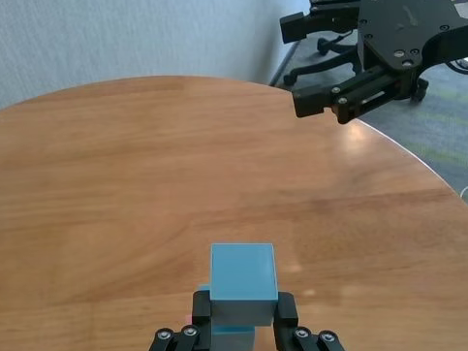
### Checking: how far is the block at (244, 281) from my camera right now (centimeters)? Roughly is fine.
17 cm

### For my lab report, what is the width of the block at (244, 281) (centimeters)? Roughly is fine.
3 cm

